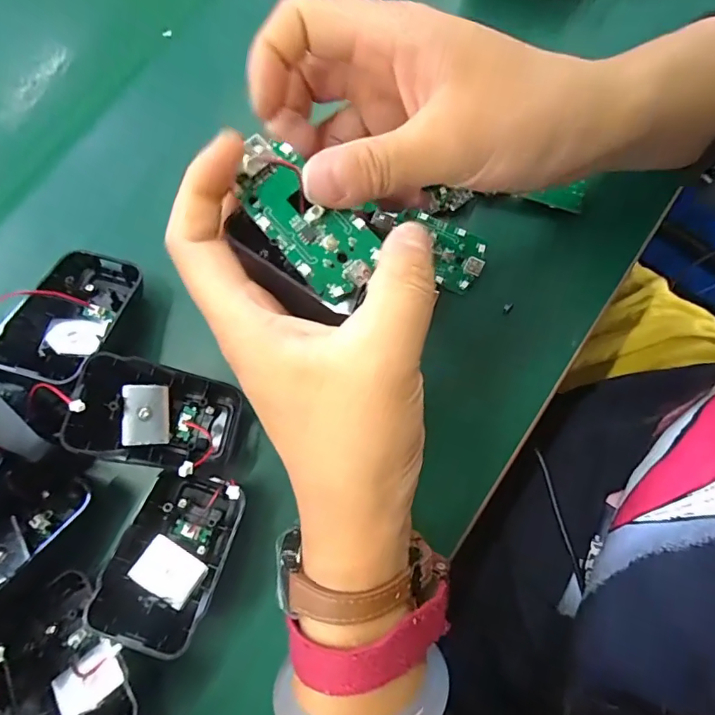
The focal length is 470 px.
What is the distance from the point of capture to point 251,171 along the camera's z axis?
0.168m

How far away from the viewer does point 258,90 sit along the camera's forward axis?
17.0 cm

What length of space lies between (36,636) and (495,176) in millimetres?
269

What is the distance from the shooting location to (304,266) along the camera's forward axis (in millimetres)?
171

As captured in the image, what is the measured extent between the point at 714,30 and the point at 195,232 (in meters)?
0.227

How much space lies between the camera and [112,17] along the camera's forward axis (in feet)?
3.866

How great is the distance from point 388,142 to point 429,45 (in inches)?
1.29

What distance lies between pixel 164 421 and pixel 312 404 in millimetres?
113

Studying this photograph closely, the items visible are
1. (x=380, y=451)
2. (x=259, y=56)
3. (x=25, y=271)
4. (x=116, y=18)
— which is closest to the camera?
(x=380, y=451)

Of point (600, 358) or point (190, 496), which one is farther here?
point (600, 358)

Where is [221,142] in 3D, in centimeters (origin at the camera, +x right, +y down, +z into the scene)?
(-4.4, -7.0, 15.4)

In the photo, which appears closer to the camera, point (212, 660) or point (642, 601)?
point (642, 601)

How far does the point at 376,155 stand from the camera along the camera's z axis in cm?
16.4

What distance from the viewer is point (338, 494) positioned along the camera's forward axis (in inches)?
5.79

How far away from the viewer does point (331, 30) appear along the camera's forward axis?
0.536 feet

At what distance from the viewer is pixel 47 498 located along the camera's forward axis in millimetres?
223

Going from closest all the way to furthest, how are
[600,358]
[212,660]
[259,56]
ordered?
[259,56]
[212,660]
[600,358]

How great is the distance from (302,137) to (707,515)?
0.215 metres

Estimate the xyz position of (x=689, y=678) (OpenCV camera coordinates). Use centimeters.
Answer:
(9.5, 9.2, 13.5)

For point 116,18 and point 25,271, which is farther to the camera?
point 116,18

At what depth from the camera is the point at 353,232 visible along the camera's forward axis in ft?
0.582

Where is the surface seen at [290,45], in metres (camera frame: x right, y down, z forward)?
(-0.023, -0.110, 0.166)

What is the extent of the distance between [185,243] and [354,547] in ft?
0.369
